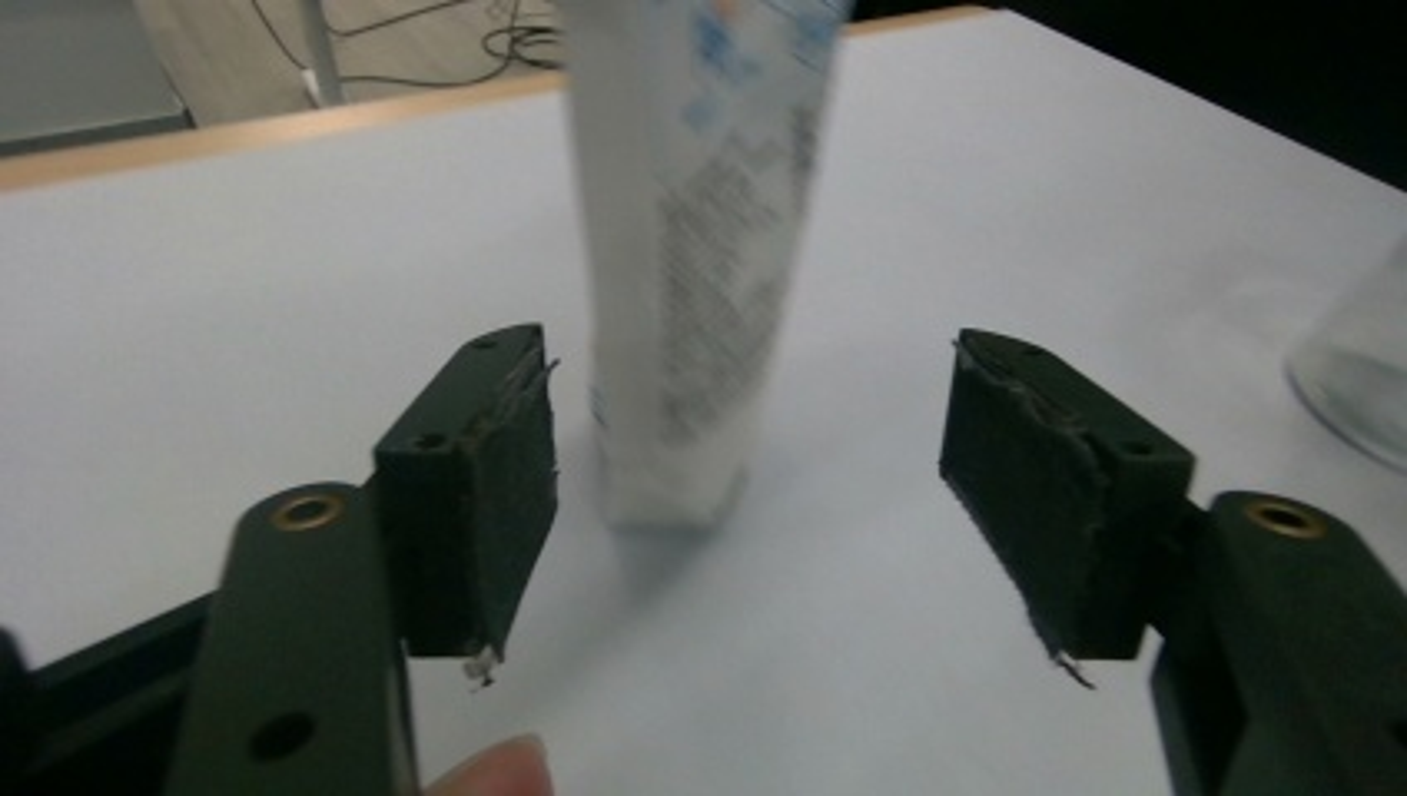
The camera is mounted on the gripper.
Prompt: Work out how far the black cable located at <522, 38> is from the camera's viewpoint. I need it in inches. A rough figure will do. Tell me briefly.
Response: About 78 inches.

